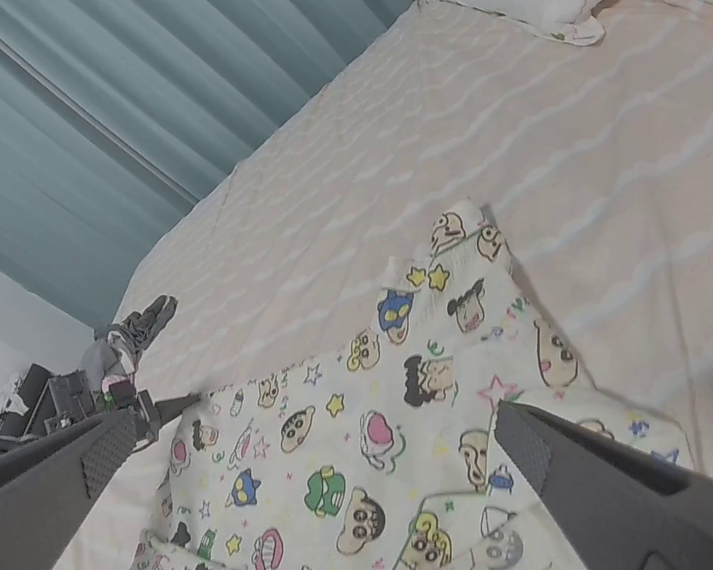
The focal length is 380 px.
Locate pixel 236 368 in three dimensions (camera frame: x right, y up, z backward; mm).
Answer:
(-178, -130, -551)

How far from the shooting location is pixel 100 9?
1000 millimetres

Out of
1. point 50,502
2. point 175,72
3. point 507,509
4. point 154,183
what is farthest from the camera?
point 154,183

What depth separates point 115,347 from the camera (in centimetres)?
87.2

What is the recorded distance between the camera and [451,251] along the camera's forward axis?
365mm

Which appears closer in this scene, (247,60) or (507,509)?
(507,509)

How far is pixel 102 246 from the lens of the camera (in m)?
1.850

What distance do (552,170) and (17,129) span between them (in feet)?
7.031

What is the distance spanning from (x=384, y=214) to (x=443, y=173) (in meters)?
0.095

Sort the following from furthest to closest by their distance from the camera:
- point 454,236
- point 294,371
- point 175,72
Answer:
1. point 175,72
2. point 294,371
3. point 454,236

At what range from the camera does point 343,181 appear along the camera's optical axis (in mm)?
645

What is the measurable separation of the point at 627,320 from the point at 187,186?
5.841 feet

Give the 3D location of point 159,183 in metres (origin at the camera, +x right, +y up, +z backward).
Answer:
(-0.936, 0.471, -1.596)

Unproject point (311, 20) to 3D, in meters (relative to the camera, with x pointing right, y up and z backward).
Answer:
(-0.146, 0.969, -1.174)

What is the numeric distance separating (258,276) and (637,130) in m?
0.594

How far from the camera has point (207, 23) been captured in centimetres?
112.5

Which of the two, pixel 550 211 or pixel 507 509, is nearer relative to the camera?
pixel 507 509

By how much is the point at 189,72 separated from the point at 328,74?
22.26 inches

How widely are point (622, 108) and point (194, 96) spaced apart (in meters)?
1.502

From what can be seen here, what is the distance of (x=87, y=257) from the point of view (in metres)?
1.897

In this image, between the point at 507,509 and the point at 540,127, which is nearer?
the point at 507,509

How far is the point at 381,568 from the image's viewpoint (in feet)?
0.850

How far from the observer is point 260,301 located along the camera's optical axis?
2.023 ft
